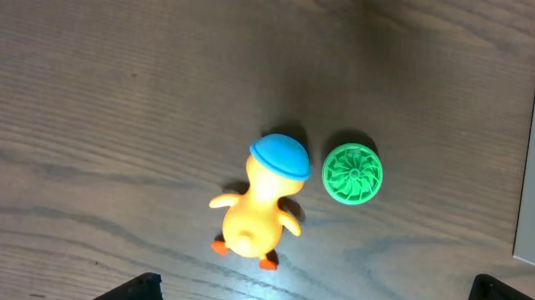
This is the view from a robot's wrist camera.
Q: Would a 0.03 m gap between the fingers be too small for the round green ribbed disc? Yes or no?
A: yes
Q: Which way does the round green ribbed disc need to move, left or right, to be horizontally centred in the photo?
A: left
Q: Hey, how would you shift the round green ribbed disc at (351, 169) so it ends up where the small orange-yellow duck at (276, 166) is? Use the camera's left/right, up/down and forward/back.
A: left 0.060 m, up 0.002 m and back 0.022 m
